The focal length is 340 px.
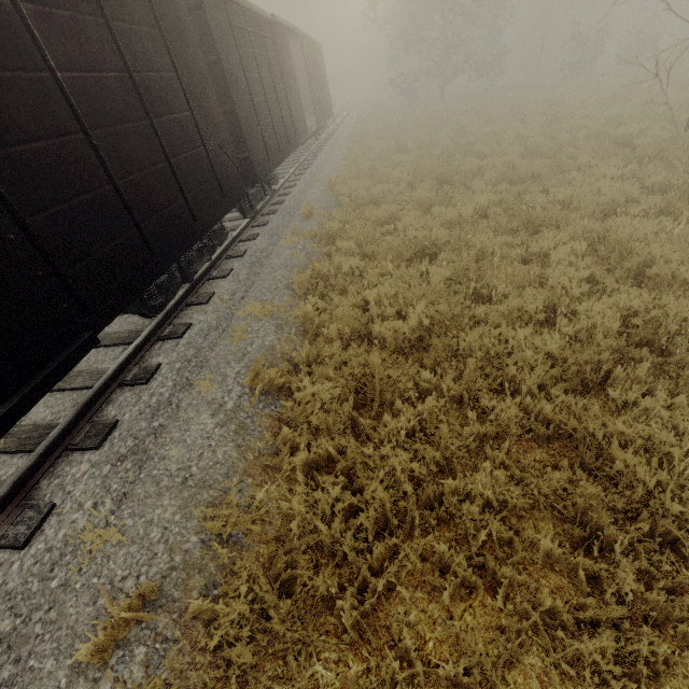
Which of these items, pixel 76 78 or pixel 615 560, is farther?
pixel 76 78

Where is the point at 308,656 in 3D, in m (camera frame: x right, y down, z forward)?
(-0.27, 2.30, 2.54)

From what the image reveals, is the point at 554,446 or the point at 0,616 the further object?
the point at 554,446

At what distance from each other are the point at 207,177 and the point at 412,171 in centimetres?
856

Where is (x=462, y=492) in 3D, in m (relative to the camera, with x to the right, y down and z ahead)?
(1.07, 1.35, 3.14)

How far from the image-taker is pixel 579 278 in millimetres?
5027

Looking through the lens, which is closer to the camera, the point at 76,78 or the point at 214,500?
the point at 214,500

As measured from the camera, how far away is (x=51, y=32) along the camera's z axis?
3.39 metres

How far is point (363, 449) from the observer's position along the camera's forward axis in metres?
3.39

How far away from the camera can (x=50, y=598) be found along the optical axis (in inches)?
110

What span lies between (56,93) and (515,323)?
589cm

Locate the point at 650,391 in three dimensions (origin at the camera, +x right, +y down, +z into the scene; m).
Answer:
(3.27, 0.50, 3.68)

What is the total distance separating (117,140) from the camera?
411 cm

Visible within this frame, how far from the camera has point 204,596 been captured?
2.79m

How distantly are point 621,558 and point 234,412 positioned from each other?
150 inches

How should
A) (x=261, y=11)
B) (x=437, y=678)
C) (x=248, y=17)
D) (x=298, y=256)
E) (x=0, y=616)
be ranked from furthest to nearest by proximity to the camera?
(x=261, y=11) → (x=248, y=17) → (x=298, y=256) → (x=0, y=616) → (x=437, y=678)

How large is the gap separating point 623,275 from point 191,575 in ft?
22.0

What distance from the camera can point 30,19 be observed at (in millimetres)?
3205

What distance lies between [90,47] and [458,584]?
21.4 ft

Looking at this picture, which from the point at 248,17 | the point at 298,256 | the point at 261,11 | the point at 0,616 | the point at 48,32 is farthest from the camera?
the point at 261,11

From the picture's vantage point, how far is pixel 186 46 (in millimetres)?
5832

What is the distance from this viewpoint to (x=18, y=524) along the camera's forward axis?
10.5 ft

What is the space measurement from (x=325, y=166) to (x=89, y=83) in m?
13.3
